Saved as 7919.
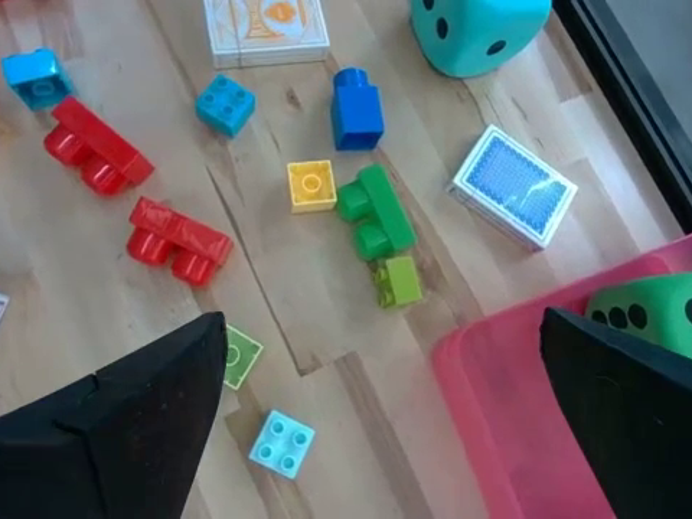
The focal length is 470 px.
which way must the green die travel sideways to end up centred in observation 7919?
left
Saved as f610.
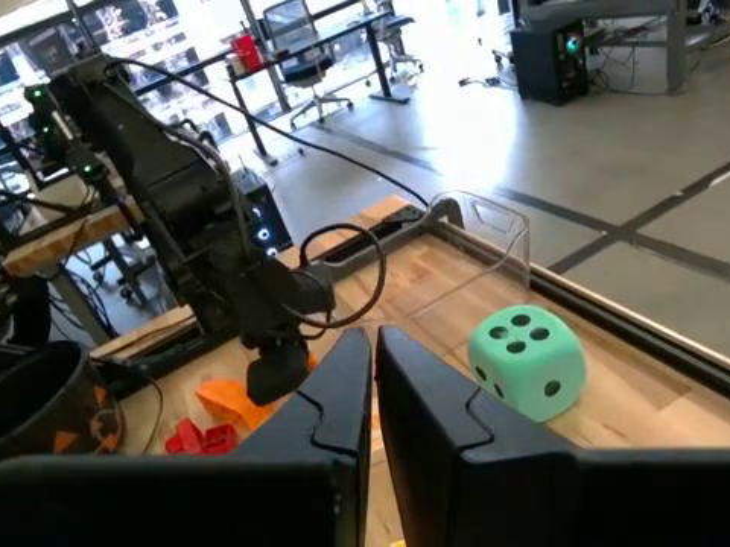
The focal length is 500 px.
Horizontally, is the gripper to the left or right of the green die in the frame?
left
